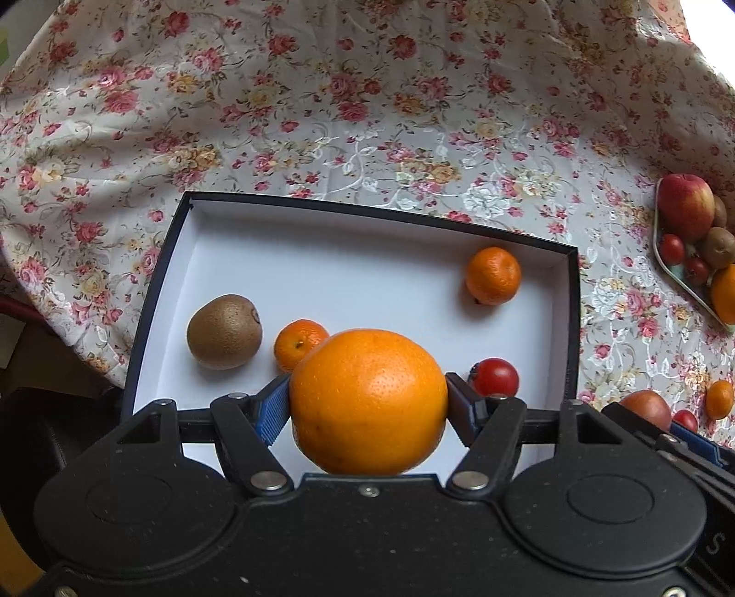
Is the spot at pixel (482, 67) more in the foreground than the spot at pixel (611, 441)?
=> no
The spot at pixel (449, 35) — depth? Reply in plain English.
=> Roughly 25.8 cm from the viewpoint.
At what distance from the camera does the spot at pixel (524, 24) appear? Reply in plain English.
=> I'd say 23.8 cm.
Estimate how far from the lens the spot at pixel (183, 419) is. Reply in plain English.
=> Approximately 8.5 cm.
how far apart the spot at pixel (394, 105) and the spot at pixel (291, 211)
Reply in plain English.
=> Looks like 16.7 cm.
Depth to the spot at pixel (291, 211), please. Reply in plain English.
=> Estimated at 25.4 cm.
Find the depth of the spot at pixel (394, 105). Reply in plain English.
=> 31.2 cm, roughly.
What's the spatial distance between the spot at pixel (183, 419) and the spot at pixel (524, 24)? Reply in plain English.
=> Estimated: 40.9 cm.
